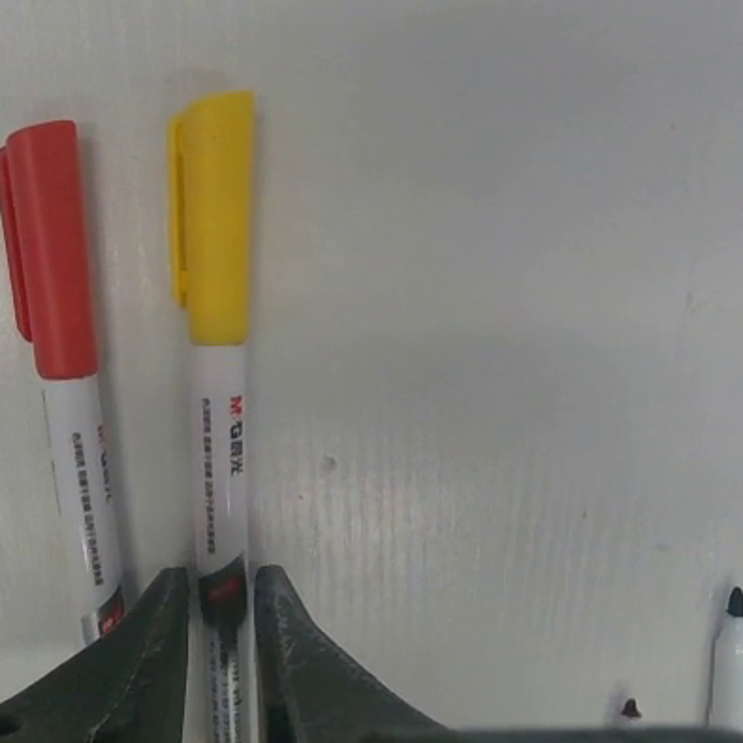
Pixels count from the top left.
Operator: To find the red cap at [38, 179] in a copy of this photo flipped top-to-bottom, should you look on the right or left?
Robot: left
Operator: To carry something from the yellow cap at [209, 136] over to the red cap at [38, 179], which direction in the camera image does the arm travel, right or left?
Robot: left
